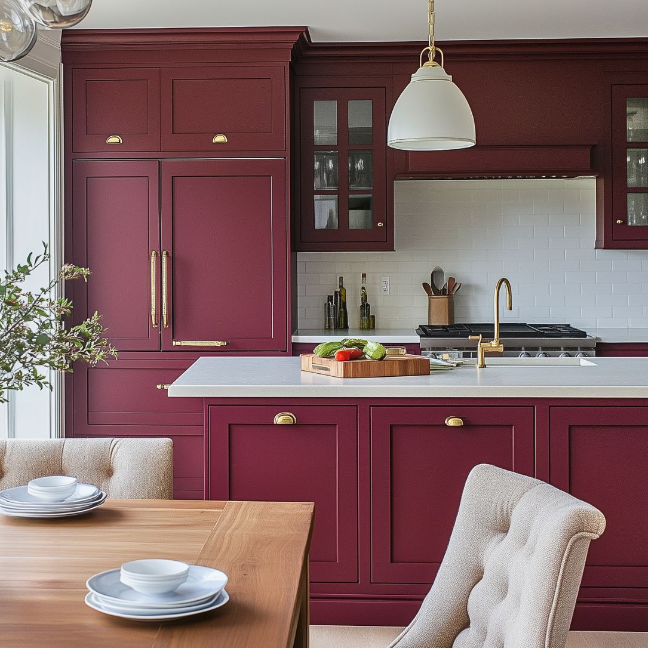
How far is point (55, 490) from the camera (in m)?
1.951
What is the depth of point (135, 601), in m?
1.394
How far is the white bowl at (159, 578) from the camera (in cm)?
137.4
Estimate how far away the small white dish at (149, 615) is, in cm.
132.7
